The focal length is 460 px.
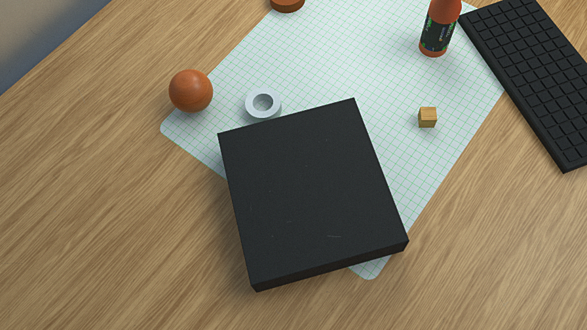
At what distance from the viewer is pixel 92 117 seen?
73.9 centimetres

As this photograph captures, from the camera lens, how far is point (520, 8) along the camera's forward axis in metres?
0.751

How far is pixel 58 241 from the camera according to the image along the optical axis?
65.5 centimetres

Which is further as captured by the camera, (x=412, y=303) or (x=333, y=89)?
(x=333, y=89)

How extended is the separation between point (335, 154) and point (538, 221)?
28.6 centimetres

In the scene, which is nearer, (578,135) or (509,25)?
(578,135)

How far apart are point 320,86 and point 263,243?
283 mm

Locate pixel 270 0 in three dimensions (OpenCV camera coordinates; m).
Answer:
(-0.039, -0.282, 0.796)

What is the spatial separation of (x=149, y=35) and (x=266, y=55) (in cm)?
21.1

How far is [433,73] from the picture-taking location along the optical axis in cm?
73.1

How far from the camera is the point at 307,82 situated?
29.09 inches

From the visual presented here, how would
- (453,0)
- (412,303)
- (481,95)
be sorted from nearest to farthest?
(412,303) → (453,0) → (481,95)

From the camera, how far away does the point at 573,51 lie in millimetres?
710

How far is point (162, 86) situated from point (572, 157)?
620mm

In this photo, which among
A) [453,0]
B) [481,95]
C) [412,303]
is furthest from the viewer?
[481,95]

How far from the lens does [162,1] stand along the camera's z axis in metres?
0.833

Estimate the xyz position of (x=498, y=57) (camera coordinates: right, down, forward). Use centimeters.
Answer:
(31.5, -16.6, 71.5)

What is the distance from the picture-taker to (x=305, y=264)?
0.565 meters

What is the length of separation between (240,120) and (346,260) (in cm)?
27.9

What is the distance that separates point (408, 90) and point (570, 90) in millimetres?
233

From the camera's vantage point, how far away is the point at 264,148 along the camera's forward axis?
634 mm

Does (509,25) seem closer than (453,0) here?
No

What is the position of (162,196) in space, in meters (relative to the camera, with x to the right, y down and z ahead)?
(-0.191, 0.046, 0.673)
